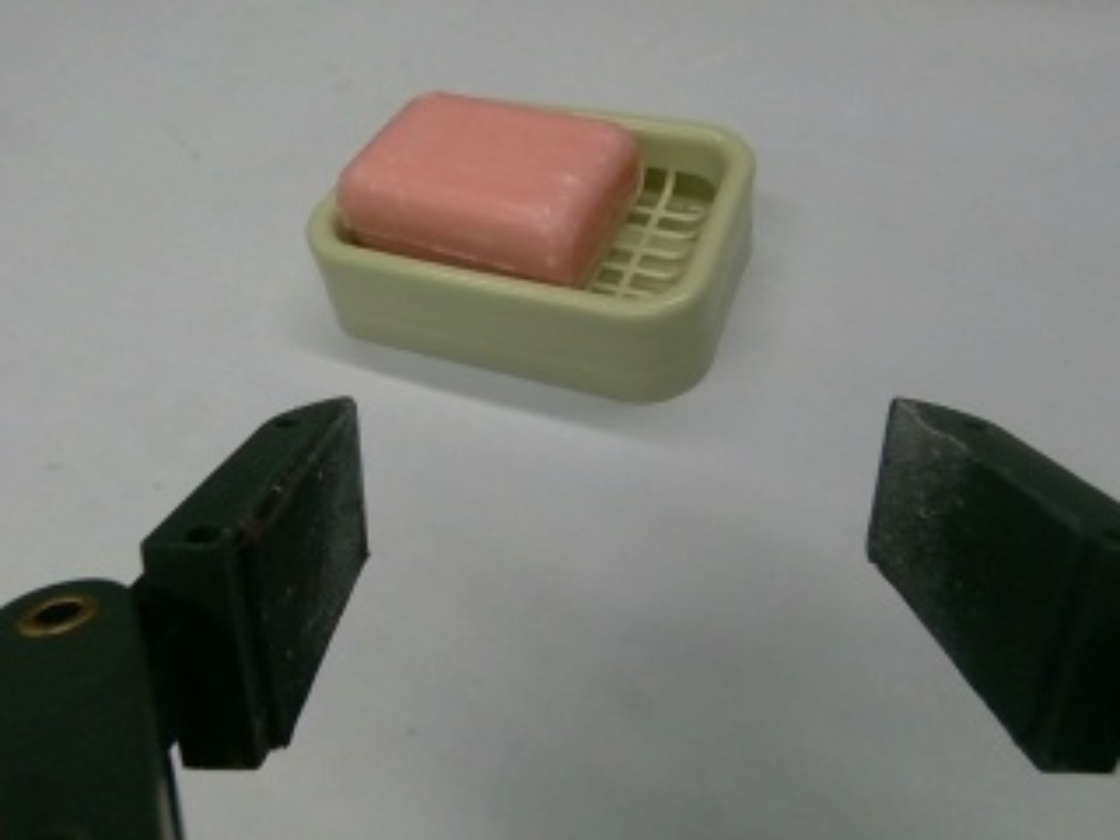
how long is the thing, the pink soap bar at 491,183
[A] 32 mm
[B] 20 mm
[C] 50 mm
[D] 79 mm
[D] 79 mm

